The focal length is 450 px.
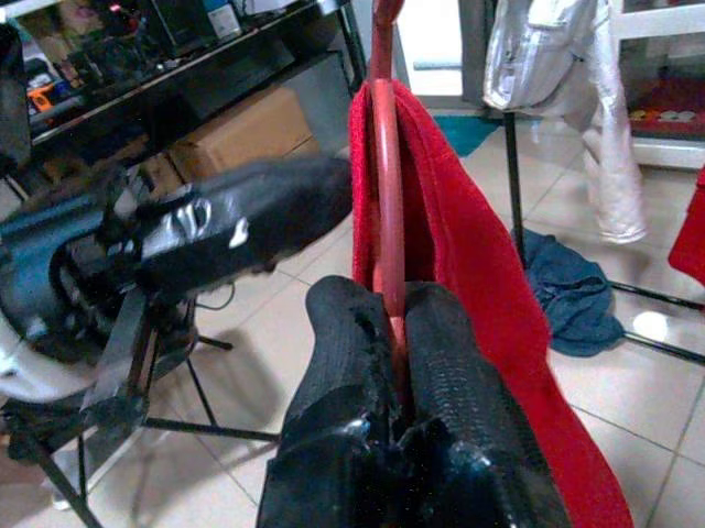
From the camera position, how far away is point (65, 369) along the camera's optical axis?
0.487 feet

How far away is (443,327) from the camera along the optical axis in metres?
0.076

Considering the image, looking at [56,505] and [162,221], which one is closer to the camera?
[162,221]

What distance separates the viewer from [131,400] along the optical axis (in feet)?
0.388

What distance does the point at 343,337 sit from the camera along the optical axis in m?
0.073

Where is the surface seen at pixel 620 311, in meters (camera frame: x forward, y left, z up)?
(1.019, -0.634, -0.131)

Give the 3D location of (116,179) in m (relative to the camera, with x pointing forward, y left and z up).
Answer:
(0.147, 0.076, 0.025)

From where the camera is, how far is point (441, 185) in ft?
0.383

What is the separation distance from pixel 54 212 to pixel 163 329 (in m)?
0.049

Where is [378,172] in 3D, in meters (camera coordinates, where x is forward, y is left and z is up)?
(0.097, -0.007, 0.018)

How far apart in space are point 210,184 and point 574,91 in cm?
77.5

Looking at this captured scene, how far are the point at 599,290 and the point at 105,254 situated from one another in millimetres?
1115

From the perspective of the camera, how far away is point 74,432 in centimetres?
88.0

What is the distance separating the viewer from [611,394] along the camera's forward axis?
893 millimetres

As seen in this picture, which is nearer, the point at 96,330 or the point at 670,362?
the point at 96,330

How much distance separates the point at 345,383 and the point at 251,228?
0.273ft

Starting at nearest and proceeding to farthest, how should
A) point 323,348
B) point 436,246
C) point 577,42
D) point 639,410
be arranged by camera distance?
point 323,348, point 436,246, point 577,42, point 639,410

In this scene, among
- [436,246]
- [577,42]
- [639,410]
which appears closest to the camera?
[436,246]

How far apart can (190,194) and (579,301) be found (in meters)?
1.056

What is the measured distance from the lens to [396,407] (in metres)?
0.063

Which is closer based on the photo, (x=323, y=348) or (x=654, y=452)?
(x=323, y=348)

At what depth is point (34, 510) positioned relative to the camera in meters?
1.220

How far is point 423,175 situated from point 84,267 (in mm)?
105
